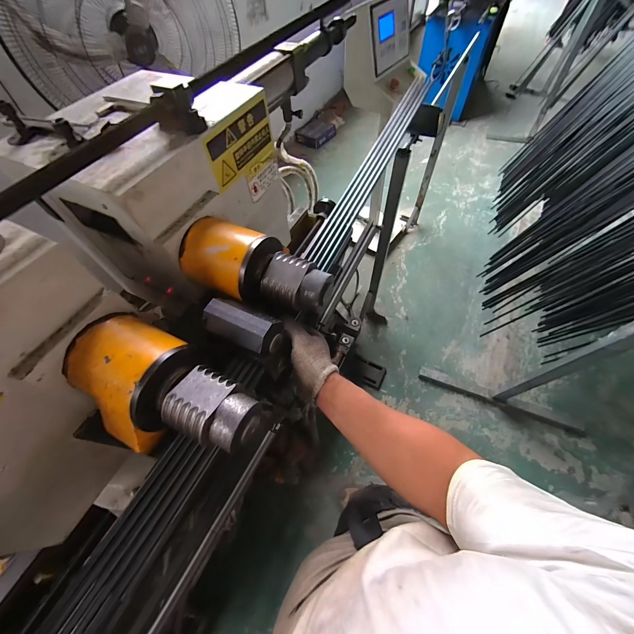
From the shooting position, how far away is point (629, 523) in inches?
42.74

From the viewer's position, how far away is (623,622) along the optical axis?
0.142 m

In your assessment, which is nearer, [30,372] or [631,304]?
[30,372]

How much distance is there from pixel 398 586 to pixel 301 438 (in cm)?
117.3

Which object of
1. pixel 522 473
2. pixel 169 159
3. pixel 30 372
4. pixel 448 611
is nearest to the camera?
pixel 448 611

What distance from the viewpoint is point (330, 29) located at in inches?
38.72

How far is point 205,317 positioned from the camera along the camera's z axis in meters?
0.426

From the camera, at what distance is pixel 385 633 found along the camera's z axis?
0.675 feet

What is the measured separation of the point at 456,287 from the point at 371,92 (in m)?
1.261

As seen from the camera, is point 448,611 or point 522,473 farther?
point 522,473

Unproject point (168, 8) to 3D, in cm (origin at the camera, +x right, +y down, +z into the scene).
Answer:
(-54.6, -113.9, 103.1)

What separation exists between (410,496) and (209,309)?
38.4cm

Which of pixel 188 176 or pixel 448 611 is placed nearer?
pixel 448 611

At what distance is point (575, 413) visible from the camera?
139.8 cm

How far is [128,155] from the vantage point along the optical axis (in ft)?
1.468

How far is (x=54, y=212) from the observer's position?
1.795 ft

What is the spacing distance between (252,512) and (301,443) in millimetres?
338

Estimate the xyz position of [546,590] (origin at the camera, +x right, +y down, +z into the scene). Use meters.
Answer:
(0.145, 0.173, 0.177)

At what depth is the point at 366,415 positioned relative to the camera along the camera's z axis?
406 millimetres

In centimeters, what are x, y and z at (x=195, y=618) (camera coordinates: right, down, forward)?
(-46.5, 115.1, 106.6)

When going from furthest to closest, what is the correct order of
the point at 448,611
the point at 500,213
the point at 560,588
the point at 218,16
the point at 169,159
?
the point at 500,213
the point at 218,16
the point at 169,159
the point at 448,611
the point at 560,588

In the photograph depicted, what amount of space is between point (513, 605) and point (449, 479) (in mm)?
171

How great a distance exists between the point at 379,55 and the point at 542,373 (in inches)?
61.48
